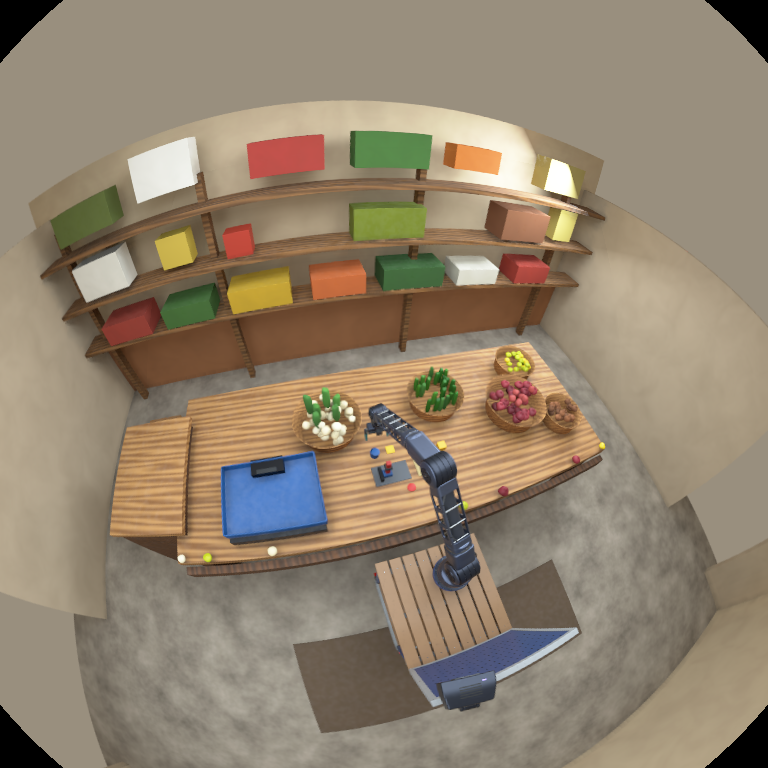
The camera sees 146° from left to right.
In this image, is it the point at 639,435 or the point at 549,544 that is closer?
the point at 549,544

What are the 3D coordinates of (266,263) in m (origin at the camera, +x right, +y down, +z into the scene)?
(-1.125, -1.153, 2.581)

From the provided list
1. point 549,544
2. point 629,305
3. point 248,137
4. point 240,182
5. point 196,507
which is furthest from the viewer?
point 629,305

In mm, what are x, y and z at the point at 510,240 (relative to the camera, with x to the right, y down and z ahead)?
(1281, -1454, 2634)

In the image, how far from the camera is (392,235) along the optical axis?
2.331 metres

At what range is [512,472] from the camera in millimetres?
1776

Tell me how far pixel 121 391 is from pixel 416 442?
11.907ft

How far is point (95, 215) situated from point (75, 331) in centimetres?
128.1

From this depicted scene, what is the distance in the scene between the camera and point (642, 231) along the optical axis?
2100 mm

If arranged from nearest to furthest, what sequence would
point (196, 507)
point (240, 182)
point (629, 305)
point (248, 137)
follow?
point (196, 507) → point (248, 137) → point (240, 182) → point (629, 305)

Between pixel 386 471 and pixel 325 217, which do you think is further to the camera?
pixel 325 217

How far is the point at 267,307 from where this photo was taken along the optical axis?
2.454m

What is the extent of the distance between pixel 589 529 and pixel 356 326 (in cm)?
327.9

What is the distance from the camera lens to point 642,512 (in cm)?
221.5

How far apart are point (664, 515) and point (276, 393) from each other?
167.43 inches

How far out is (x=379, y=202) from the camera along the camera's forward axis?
2.251 metres

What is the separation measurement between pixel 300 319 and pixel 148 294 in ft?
5.581

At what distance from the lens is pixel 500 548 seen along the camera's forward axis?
2.124 m

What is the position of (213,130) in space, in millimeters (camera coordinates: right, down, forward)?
(-1343, -1996, 1501)

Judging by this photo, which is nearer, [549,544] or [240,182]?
[240,182]

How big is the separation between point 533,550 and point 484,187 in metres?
3.245

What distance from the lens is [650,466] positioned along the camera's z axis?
2.502 meters

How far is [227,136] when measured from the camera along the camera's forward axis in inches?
62.48
